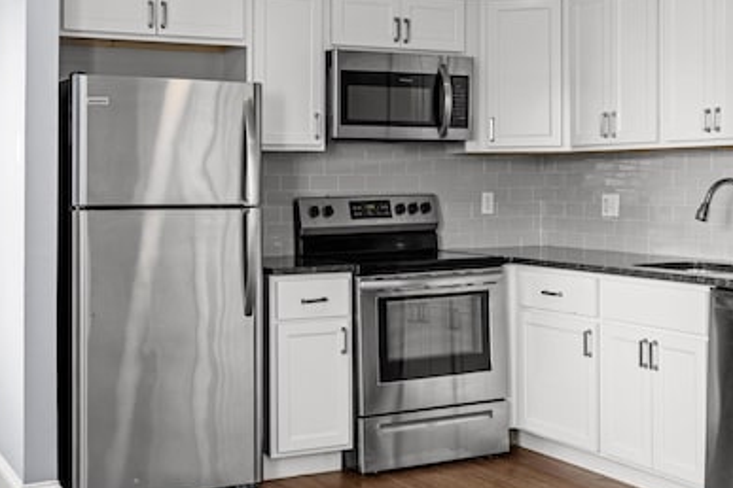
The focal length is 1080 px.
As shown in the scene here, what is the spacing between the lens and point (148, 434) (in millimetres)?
4077

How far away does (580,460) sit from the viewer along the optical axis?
4752mm

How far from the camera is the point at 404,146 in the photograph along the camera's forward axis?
211 inches

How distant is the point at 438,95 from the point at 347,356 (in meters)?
1.31

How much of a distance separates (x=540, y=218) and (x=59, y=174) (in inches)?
104

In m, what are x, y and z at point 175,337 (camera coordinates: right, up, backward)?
(-0.73, -0.36, -4.10)

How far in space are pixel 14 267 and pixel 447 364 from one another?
1.90 m

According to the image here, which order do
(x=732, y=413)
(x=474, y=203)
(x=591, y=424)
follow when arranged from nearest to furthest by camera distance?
(x=732, y=413), (x=591, y=424), (x=474, y=203)

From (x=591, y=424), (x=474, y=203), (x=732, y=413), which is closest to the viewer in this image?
(x=732, y=413)

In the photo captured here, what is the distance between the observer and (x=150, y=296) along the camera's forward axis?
4.04m

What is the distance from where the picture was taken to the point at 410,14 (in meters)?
4.98

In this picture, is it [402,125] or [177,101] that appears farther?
[402,125]

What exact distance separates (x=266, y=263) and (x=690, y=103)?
186 cm

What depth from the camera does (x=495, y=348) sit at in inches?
194

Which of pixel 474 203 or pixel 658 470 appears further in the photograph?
pixel 474 203

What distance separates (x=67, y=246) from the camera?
4.02 meters

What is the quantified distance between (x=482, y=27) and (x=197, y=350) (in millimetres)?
2137

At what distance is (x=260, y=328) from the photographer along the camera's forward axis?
4294 mm

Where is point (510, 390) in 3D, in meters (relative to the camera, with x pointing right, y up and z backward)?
(0.65, -0.66, -4.97)

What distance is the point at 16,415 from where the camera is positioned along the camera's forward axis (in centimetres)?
401

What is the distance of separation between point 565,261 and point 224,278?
1.48m

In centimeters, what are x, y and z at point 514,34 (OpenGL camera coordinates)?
(70, 99, -509)

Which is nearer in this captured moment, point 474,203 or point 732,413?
point 732,413
